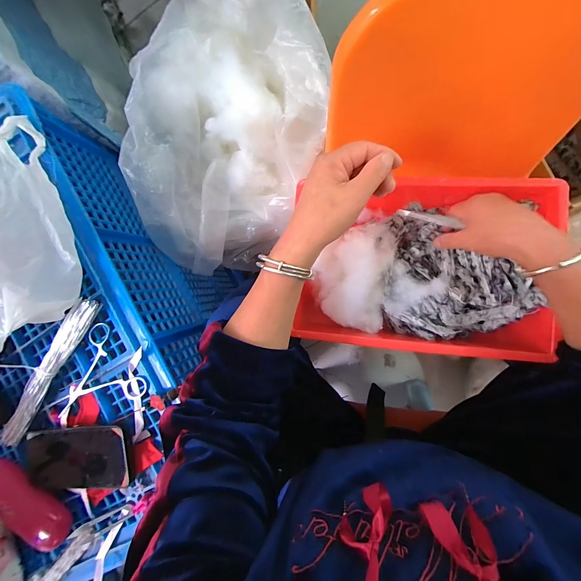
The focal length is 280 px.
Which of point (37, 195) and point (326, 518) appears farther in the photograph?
point (37, 195)

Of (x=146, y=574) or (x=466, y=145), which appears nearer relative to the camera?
(x=146, y=574)

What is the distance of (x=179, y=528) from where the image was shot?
0.22m

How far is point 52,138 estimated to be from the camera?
42.0 cm

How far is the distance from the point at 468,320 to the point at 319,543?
34.4cm

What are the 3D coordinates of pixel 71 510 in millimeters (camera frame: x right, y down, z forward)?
(-291, 292, 376)

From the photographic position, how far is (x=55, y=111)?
0.47 m

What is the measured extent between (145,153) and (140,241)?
14.6cm

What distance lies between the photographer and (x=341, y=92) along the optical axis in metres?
0.33

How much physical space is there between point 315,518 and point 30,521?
1.346 feet

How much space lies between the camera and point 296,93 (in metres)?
0.48

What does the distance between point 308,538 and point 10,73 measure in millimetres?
699

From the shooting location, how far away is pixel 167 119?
0.47 meters

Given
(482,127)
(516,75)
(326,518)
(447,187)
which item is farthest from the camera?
(447,187)

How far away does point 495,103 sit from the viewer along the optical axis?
339 millimetres

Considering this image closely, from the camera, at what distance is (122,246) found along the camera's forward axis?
0.44m

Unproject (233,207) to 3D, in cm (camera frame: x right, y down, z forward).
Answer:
(-10.6, -15.3, 52.4)

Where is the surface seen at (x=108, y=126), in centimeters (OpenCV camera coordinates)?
(-34.7, -31.2, 53.6)

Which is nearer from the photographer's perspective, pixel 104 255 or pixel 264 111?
pixel 104 255

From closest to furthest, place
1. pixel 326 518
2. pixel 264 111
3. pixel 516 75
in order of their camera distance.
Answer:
pixel 326 518 < pixel 516 75 < pixel 264 111

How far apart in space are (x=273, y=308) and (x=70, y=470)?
1.412ft

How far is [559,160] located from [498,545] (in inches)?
34.27

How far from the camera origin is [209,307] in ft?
1.87
